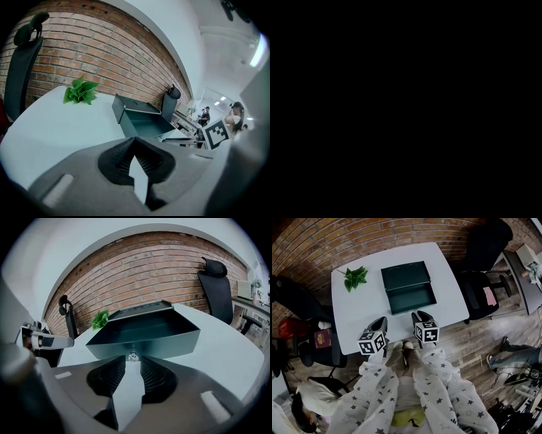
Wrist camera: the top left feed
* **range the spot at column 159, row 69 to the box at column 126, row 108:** 67.4 cm
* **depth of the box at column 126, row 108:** 22.8 cm
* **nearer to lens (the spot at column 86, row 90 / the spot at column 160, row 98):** the spot at column 86, row 90
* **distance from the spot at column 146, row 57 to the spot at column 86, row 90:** 56.4 cm
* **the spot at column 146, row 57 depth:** 50.0 cm
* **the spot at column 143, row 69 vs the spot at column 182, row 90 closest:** the spot at column 143, row 69
